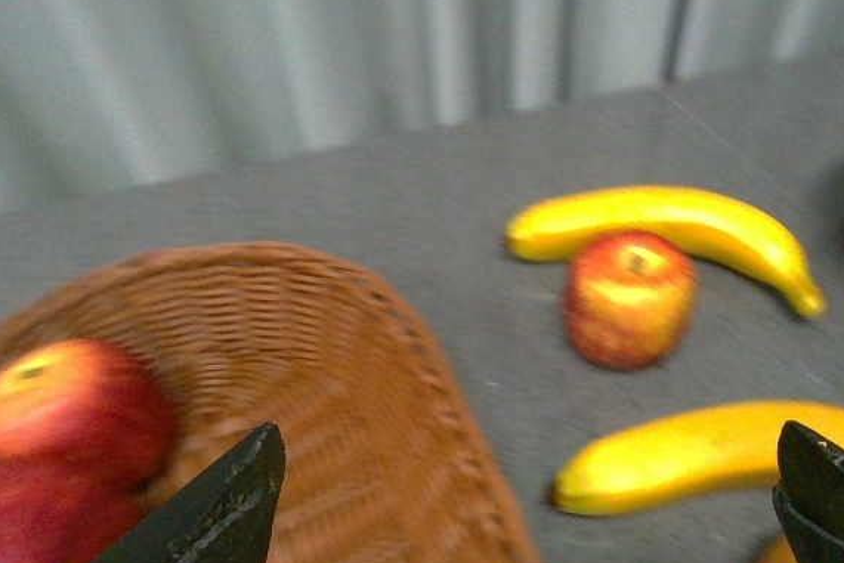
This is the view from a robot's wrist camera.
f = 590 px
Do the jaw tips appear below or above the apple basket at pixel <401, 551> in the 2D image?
In the 2D image, the jaw tips are above the apple basket at pixel <401, 551>.
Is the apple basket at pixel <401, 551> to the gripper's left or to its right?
Left, as far as I can tell.
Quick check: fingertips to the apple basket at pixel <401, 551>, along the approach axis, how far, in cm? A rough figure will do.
9 cm more.
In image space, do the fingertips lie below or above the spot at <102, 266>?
The fingertips appear below the spot at <102, 266> in the photo.
